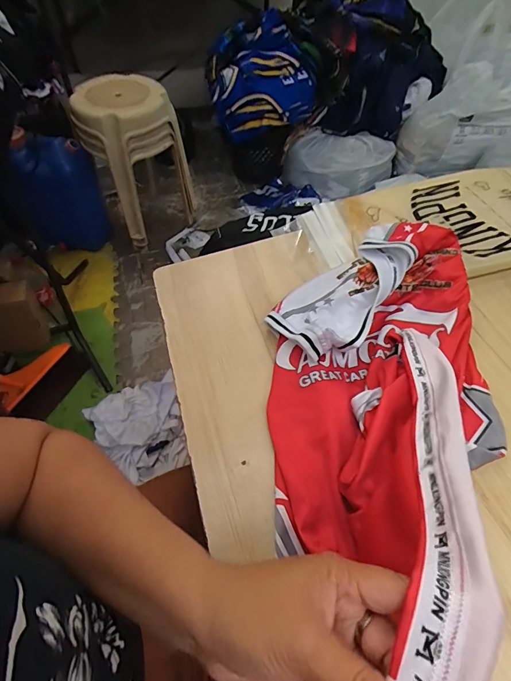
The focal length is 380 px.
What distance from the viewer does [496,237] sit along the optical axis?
0.557m

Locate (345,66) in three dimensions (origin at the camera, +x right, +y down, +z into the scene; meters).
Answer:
(0.366, -1.107, 1.518)

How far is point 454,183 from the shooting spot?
64.2 centimetres

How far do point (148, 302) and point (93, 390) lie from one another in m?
0.384

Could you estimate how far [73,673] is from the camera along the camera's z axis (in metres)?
0.210

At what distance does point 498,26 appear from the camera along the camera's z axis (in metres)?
1.720

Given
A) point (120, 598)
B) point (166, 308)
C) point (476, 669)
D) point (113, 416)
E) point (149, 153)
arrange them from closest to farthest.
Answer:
point (476, 669)
point (120, 598)
point (166, 308)
point (113, 416)
point (149, 153)

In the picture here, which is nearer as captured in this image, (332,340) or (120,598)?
(120,598)

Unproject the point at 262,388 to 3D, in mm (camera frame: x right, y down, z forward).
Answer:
(9, 61, 476)

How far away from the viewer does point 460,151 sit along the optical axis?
1.656 meters

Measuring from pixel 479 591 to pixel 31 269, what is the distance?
135.6 centimetres

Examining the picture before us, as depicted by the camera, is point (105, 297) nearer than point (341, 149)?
Yes

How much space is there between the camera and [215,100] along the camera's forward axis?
149.8 centimetres

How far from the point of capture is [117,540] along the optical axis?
0.244 meters

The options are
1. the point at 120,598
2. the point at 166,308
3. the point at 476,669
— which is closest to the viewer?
the point at 476,669

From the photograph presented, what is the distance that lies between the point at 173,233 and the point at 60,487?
58.39 inches

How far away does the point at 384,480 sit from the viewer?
1.176ft

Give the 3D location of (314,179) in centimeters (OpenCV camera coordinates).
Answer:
(26.6, -72.9, 169.7)

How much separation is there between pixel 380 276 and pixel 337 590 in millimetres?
389

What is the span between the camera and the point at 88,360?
1192 mm

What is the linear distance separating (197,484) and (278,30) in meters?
1.685

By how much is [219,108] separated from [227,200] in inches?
15.09

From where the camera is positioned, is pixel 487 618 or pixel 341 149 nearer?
pixel 487 618
